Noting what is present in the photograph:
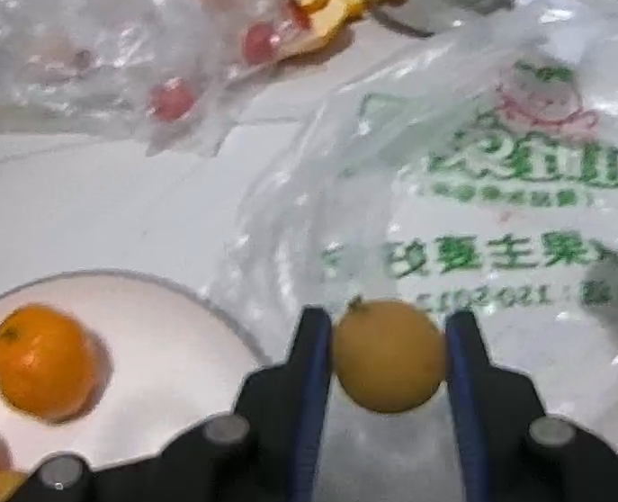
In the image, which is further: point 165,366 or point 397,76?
point 397,76

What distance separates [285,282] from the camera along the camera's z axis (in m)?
0.195

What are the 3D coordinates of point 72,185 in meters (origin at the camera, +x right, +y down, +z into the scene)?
(-0.146, -0.036, 0.315)

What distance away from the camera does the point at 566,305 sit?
0.718ft

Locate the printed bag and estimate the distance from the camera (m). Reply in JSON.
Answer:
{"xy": [523, 194], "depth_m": 0.266}

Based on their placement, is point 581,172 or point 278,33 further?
point 278,33

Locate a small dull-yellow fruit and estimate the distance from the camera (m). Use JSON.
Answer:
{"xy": [389, 356], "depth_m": 0.112}

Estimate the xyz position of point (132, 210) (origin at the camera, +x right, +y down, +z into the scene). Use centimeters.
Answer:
(-9.8, -2.0, 29.4)

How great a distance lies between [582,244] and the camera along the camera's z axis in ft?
0.784

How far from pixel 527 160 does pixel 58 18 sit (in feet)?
0.957

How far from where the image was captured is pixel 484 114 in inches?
11.46

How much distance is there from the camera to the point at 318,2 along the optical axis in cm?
38.9

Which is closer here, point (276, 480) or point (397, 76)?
point (276, 480)

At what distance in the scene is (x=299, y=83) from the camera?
1.196 feet

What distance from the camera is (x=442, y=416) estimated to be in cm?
18.8

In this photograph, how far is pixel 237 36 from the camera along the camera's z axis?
338 mm

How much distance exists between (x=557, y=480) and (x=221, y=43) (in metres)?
0.322

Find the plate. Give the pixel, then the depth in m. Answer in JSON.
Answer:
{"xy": [173, 329], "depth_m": 0.208}

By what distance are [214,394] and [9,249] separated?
0.559 feet
